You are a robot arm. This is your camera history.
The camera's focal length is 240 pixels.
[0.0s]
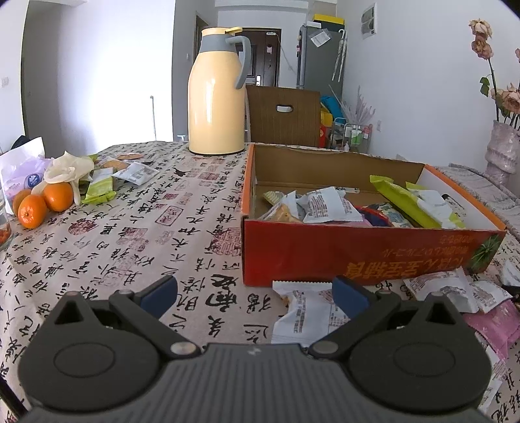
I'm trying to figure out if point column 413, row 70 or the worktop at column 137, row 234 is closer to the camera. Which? The worktop at column 137, row 234.
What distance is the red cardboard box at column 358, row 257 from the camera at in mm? Roughly 186 mm.
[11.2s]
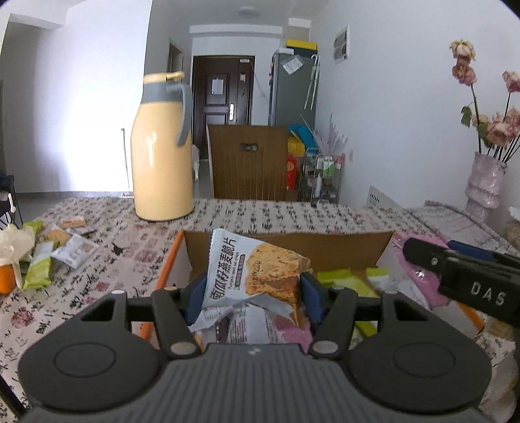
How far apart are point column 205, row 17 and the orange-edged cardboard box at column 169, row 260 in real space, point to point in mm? Roughly 4443 mm.
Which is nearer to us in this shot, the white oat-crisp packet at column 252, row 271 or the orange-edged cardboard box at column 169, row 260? The white oat-crisp packet.
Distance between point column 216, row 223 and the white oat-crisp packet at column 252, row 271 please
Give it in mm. Roughly 367 mm.
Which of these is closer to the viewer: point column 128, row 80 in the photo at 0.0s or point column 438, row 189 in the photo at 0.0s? Point column 438, row 189 in the photo at 0.0s.
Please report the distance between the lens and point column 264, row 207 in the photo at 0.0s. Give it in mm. Roughly 327 mm.
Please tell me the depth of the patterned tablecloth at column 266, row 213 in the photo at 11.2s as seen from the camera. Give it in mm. Roughly 565 mm.
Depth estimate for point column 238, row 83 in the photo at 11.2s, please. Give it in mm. Roughly 4154 mm.
